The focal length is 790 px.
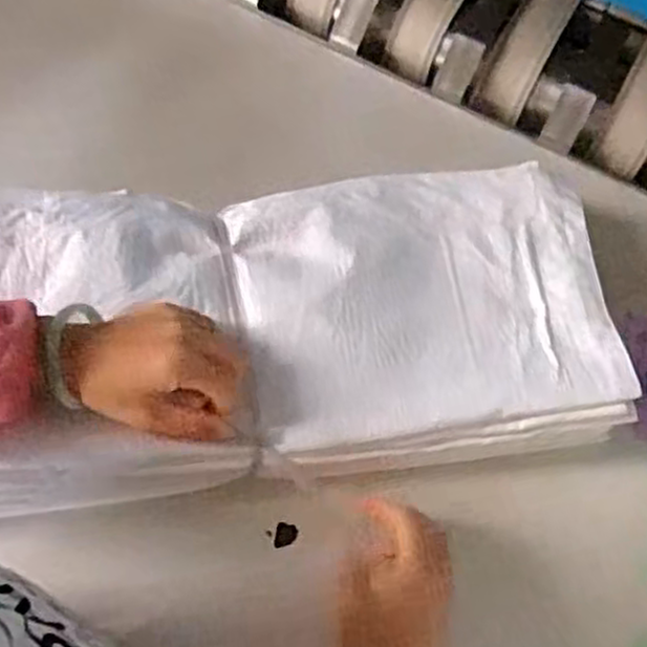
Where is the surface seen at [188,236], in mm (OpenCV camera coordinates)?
(-101, -66, 597)

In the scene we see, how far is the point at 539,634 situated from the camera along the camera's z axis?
0.550m

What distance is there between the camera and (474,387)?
21.58 inches

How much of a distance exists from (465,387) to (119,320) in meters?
0.239

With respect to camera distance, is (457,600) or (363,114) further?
(363,114)

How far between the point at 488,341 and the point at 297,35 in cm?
37.3

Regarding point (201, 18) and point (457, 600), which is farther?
point (201, 18)

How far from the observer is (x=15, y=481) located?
20.57 inches

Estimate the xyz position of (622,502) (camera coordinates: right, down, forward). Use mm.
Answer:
(219, 130, 574)

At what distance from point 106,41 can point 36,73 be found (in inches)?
3.01

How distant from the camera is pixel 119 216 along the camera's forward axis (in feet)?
1.944

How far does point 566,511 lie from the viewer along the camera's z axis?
1.883 feet

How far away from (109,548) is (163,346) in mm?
159

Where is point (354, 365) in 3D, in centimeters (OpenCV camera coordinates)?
(2.3, 2.9, 56.0)

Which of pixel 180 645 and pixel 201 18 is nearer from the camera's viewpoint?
pixel 180 645

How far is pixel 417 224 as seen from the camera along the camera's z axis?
24.04 inches

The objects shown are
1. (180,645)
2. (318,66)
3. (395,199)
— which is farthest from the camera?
(318,66)

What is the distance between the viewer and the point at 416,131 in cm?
73.7

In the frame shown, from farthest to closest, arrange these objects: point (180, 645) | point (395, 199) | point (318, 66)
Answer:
point (318, 66) → point (395, 199) → point (180, 645)

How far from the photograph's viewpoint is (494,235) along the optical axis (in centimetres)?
61.1

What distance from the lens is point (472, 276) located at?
23.37 inches

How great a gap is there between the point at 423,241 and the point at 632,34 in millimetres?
305

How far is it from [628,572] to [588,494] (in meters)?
0.058
